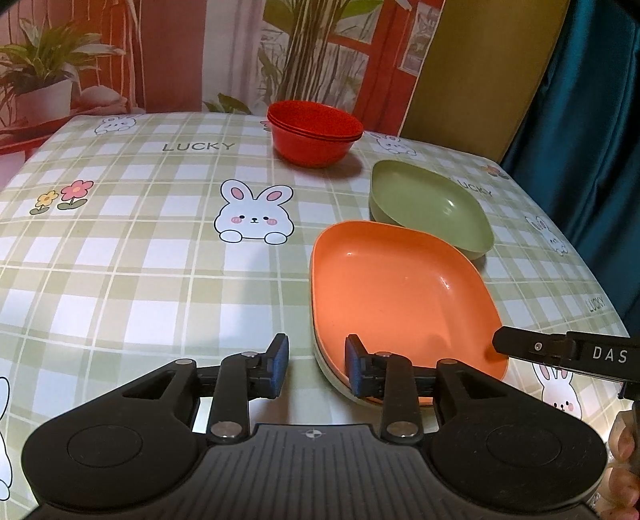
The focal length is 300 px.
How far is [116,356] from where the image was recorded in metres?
0.147

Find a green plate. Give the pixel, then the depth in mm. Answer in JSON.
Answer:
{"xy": [427, 204], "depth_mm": 338}

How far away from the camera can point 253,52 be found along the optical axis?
0.387 metres

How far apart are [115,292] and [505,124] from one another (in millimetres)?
748

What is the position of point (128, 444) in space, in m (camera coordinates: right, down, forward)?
(-0.040, 0.038, 0.047)

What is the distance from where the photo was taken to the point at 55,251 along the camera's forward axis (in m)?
0.182

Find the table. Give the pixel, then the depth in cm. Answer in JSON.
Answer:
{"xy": [140, 280], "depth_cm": 18.8}

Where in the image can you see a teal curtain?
(591, 120)

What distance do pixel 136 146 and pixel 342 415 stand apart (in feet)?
1.202

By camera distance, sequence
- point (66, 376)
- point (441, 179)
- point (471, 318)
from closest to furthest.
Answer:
point (66, 376) < point (471, 318) < point (441, 179)

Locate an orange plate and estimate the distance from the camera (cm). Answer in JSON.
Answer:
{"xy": [399, 288], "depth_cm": 21.8}

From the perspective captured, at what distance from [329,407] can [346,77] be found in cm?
49.4

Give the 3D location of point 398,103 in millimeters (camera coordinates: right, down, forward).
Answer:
(155, -300, 489)

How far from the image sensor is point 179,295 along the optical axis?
0.617 feet

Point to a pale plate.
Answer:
(331, 376)

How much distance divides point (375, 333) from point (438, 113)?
51.5cm

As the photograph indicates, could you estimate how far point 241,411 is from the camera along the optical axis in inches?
2.61

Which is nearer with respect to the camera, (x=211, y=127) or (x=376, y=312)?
(x=376, y=312)

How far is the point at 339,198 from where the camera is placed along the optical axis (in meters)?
0.306

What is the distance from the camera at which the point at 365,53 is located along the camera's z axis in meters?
0.408

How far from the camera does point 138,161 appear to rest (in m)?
0.285

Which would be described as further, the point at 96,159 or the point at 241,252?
the point at 96,159
